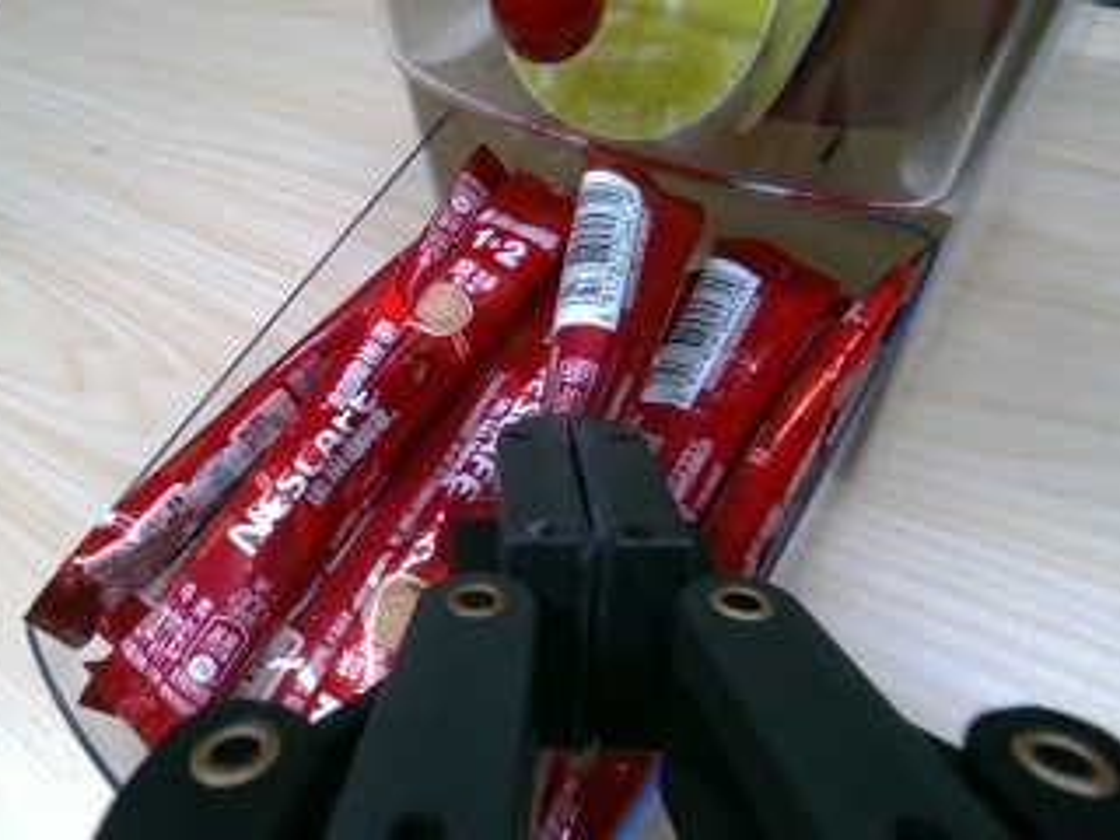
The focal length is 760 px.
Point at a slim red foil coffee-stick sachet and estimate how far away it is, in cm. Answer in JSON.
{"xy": [274, 533], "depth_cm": 14.5}
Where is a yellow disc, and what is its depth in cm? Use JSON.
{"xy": [656, 71], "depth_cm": 13.2}
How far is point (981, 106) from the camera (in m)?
0.11
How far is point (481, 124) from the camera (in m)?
0.18
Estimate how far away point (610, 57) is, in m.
0.14
